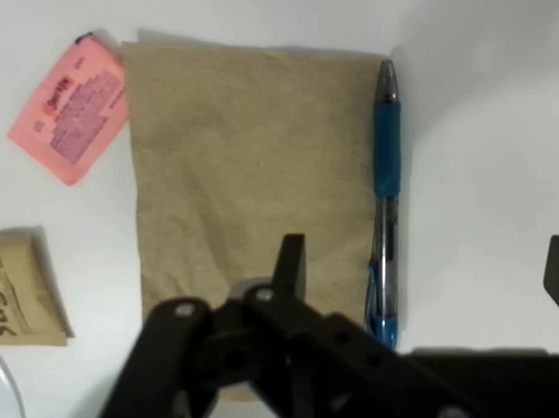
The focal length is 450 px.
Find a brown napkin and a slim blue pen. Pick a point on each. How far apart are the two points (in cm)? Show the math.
Brown napkin: at (252, 126), depth ~ 18.0 cm
Slim blue pen: at (381, 283), depth ~ 19.4 cm
Offset across the image ~ 8.5 cm
Depth offset = 19.4 - 18.0 = 1.4 cm
Straight-line distance = sqrt(offset across the image**2 + depth offset**2) = sqrt(8.5**2 + 1.4**2) = 8.6 cm
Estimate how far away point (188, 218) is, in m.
0.19
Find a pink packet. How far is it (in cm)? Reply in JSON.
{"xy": [70, 121], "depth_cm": 18.2}
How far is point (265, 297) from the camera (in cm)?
11.3
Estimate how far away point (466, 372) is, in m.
0.09
